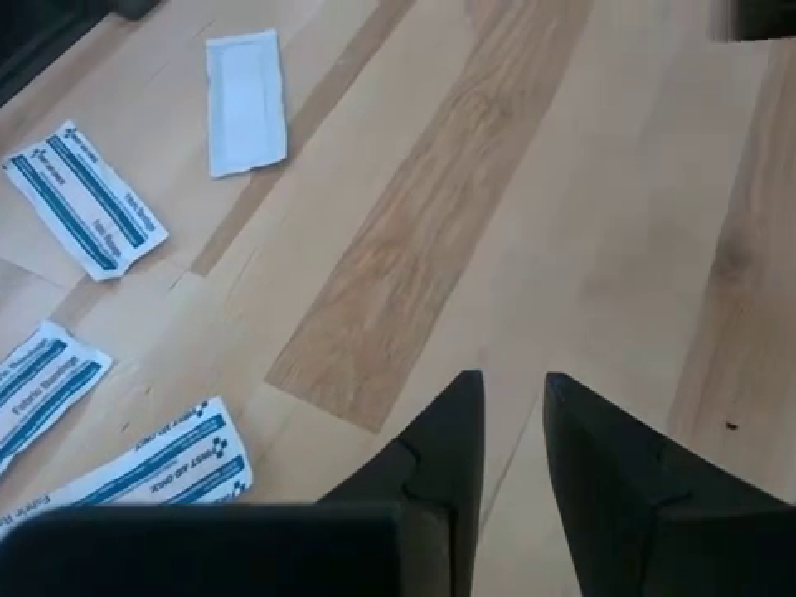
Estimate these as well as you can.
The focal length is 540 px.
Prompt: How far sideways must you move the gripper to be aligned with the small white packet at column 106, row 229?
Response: left 15.4 cm

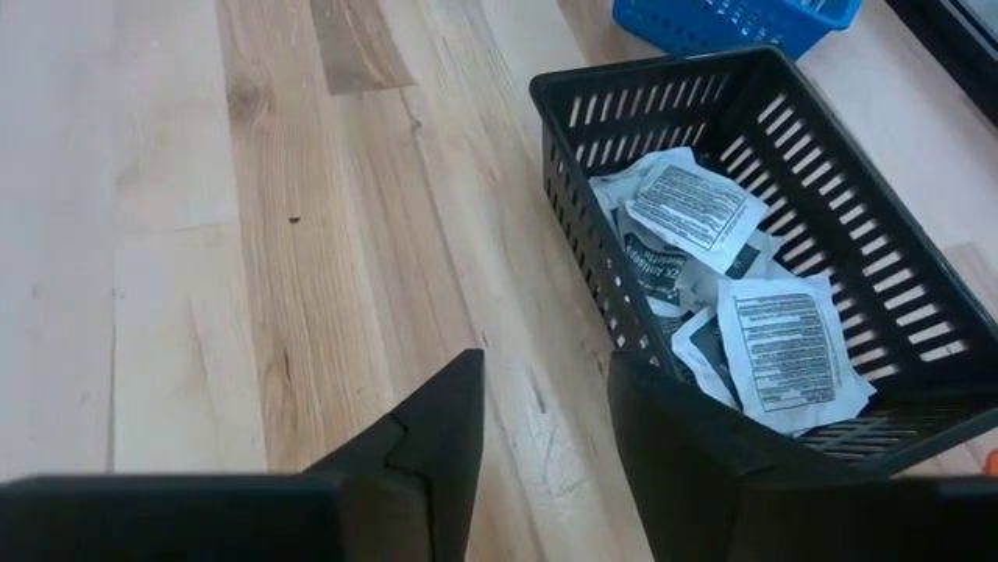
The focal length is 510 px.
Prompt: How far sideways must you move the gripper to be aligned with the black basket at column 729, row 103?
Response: right 8.8 cm

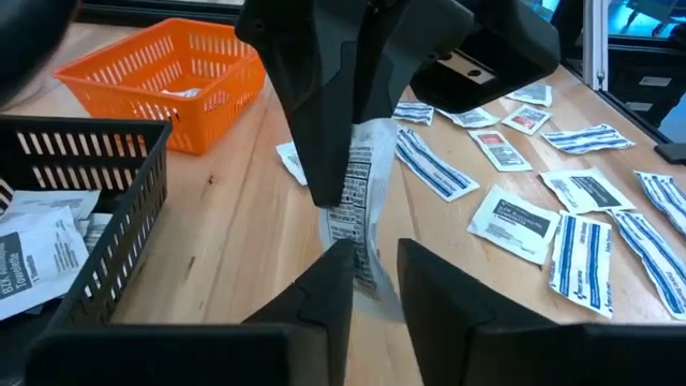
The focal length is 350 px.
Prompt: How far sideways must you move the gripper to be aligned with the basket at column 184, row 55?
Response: left 18.2 cm

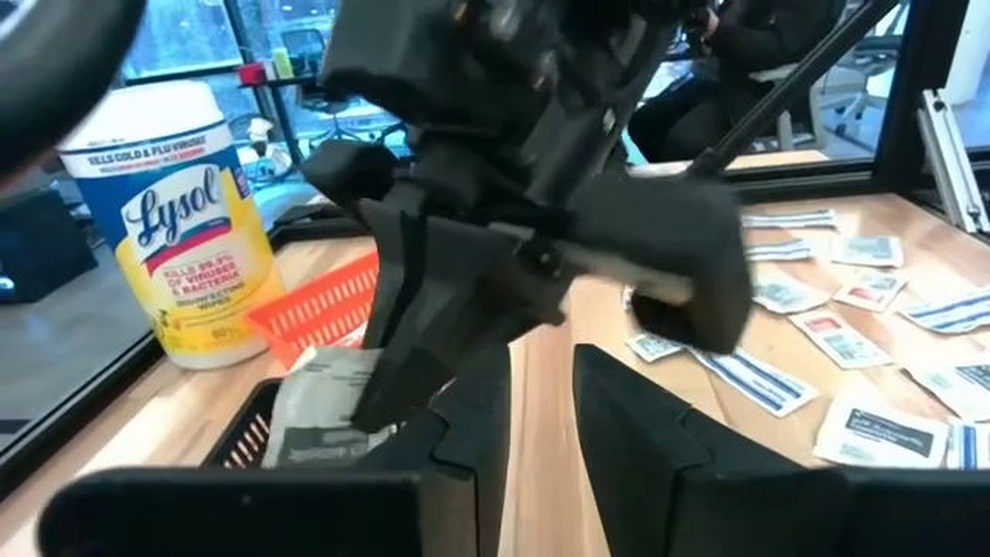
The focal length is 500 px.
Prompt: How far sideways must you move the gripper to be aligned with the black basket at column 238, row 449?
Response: left 15.0 cm

